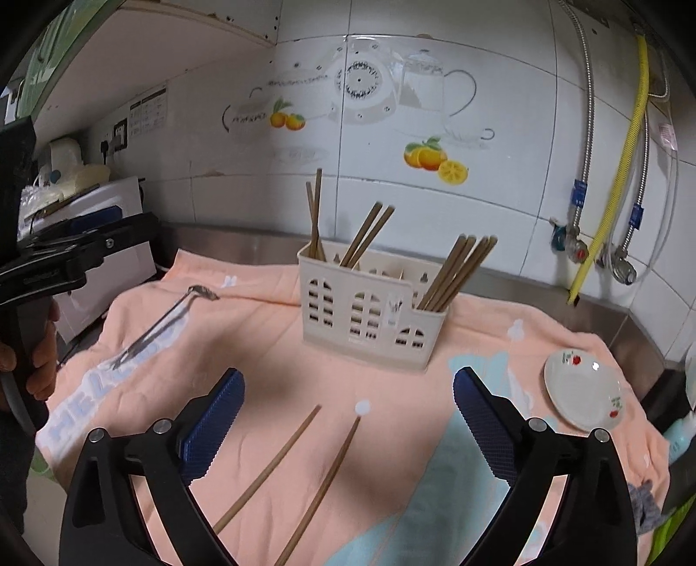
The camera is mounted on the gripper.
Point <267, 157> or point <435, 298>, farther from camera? point <267, 157>
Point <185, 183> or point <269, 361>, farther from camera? point <185, 183>
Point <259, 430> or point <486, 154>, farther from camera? point <486, 154>
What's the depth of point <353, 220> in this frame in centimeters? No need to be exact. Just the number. 43
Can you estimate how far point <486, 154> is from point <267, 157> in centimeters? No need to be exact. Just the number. 35
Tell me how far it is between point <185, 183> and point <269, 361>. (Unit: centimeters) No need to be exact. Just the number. 43
